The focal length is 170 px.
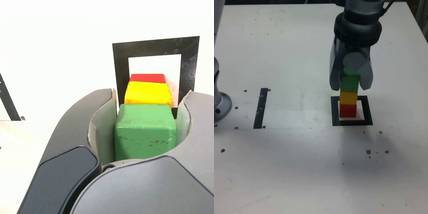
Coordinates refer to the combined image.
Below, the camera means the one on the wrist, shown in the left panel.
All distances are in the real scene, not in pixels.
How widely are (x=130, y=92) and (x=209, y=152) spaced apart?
9.7 centimetres

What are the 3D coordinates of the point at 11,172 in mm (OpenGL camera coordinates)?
(-203, -140, -377)

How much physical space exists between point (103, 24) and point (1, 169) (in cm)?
36.6

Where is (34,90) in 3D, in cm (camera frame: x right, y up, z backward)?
(-10.8, 2.4, -26.2)

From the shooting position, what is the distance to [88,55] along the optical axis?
219 mm

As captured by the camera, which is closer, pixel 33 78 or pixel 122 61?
pixel 122 61

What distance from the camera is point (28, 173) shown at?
366 millimetres

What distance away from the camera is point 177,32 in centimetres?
18.5

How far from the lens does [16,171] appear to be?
37.2 centimetres

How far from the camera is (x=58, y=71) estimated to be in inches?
9.39

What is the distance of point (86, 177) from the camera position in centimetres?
6.4

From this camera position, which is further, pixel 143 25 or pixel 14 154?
pixel 14 154

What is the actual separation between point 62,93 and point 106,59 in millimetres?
84

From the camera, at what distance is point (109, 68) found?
221mm

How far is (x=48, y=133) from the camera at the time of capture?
11.73 inches

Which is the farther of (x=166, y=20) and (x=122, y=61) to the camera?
(x=122, y=61)

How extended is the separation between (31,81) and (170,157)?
24.1cm
